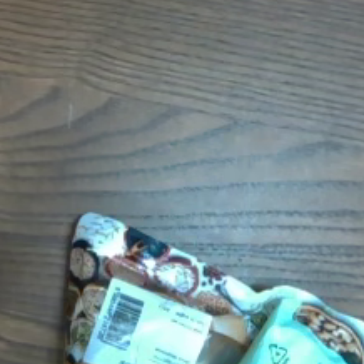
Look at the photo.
camera-nearest of the surface at (346, 161) and the surface at (214, 338) ... The surface at (214, 338).
the surface at (112, 224) distance from lens ... 25.6 cm.
distance between the surface at (179, 166) and the surface at (149, 177) ... 1.7 cm.
dist the surface at (346, 161) to the surface at (19, 184) ... 16.8 cm.
est. distance the surface at (214, 338) to the surface at (57, 228) ... 9.3 cm.
viewer distance to the surface at (179, 166) ... 28.6 cm.
sensor-to-surface at (57, 228) distance ... 27.1 cm.
the surface at (19, 184) depth ... 27.1 cm.
